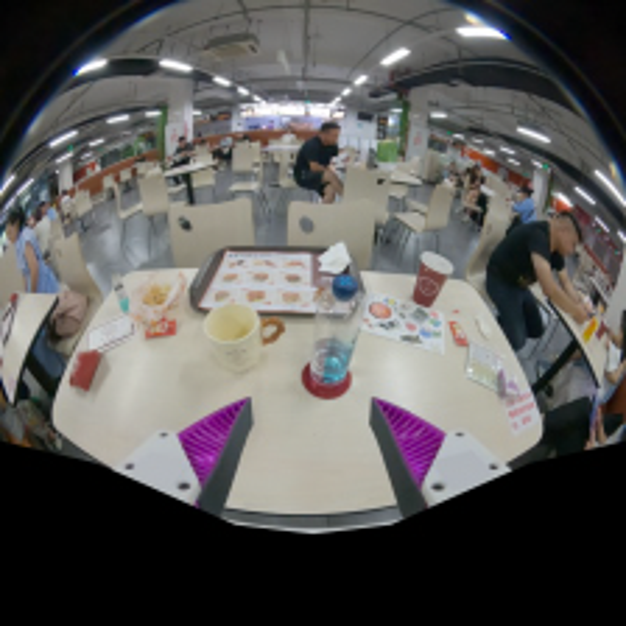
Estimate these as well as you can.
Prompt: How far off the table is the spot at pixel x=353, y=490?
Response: Relative to the table, the height of the spot at pixel x=353, y=490 is 0 millimetres.

